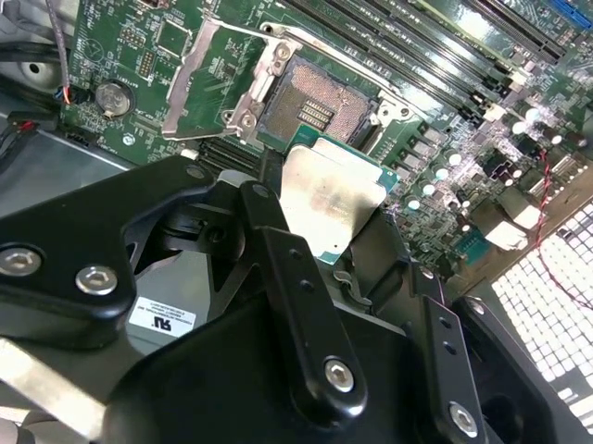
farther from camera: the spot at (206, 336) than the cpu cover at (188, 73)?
no
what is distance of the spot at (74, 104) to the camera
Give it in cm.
approx. 22.7 centimetres
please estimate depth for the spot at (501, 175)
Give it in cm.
approx. 24.2 centimetres
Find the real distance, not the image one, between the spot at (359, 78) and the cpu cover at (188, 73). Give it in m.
approx. 0.101 metres
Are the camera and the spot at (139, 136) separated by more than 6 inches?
yes
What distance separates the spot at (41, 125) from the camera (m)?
approx. 0.222 metres
